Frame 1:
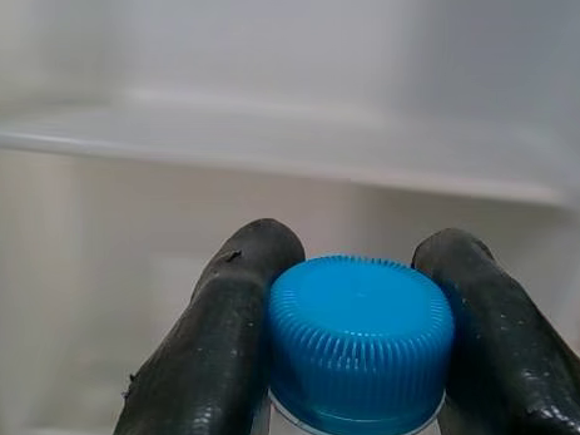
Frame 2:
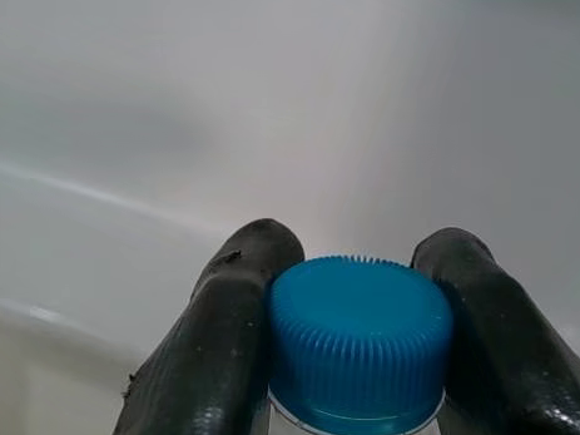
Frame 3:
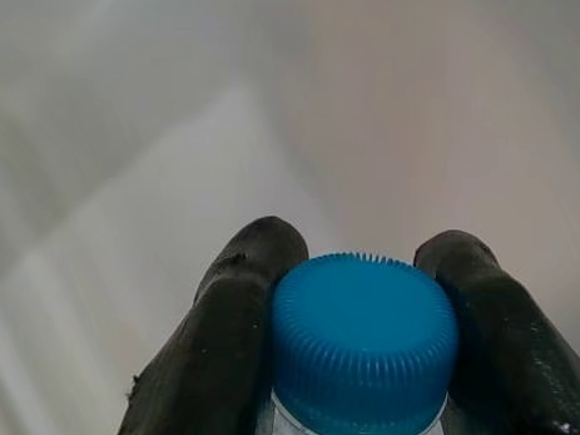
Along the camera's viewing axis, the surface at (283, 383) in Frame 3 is 70 mm out.
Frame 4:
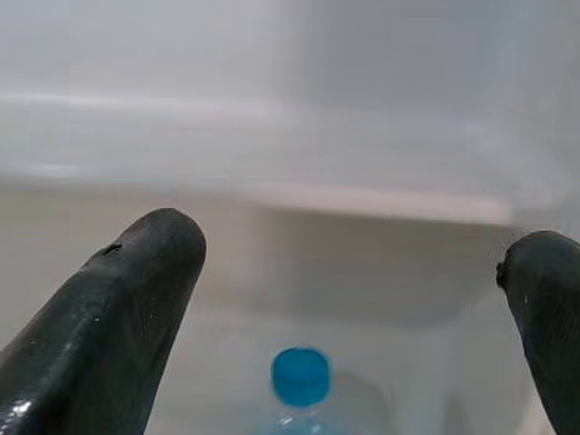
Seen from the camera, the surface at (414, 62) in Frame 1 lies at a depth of 289 mm.
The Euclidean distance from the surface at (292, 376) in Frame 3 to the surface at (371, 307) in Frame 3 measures 15 mm.
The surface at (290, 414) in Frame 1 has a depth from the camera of 72 mm.
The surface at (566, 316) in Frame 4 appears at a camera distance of 77 mm.
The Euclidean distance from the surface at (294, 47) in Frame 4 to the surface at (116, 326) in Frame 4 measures 155 mm.
